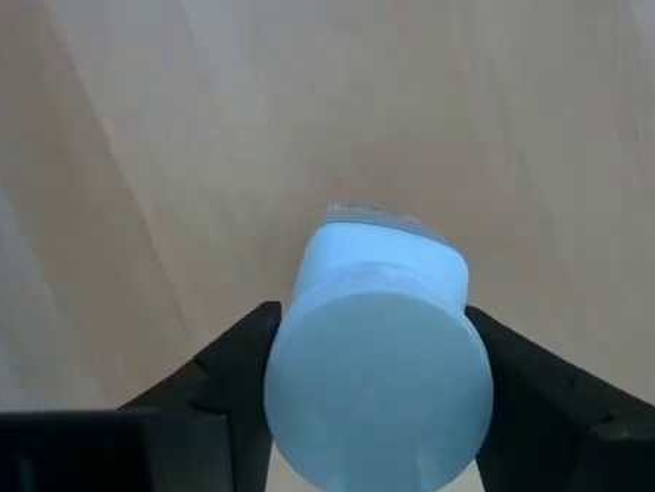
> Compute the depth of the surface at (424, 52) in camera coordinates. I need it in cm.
about 16.4 cm
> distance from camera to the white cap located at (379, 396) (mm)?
about 77 mm
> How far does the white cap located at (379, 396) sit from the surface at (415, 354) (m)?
about 0.009 m
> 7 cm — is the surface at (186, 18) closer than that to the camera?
nope
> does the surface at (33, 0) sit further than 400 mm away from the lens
nope
